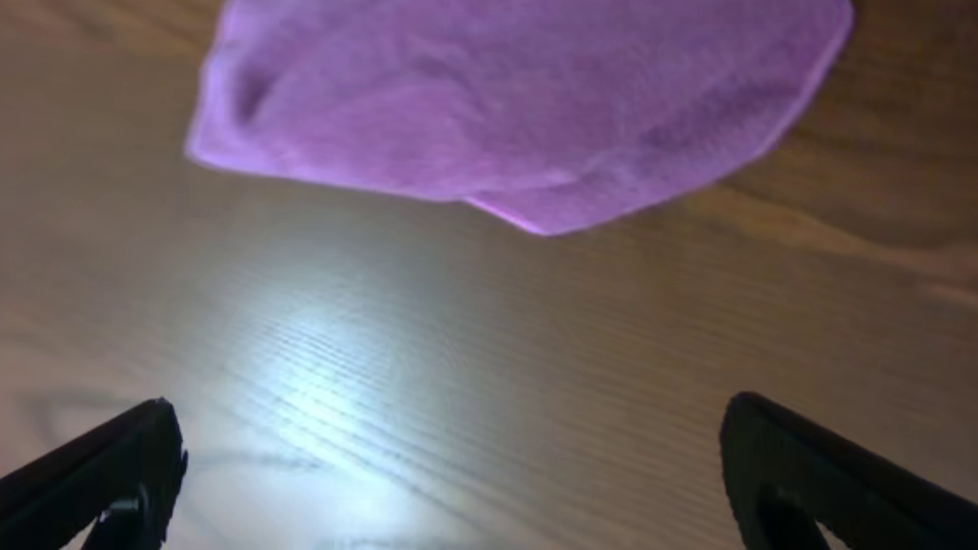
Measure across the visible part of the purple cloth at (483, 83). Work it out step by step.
Real size ≈ 27.7 cm
Edge pixels: (209, 55), (796, 116)
Size in the image = √((796 − 209)² + (116 − 55)²) = 590 px
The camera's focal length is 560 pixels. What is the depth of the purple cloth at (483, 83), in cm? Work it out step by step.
Distance = focal length × real size / size in the image = 560 × 27.7 / 590 = 26.3 cm
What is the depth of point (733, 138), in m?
0.24
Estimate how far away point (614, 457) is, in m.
0.26
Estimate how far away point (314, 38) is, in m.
0.27
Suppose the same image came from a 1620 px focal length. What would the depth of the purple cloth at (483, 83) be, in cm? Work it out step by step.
Distance = focal length × real size / size in the image = 1620 × 27.7 / 590 = 76.1 cm
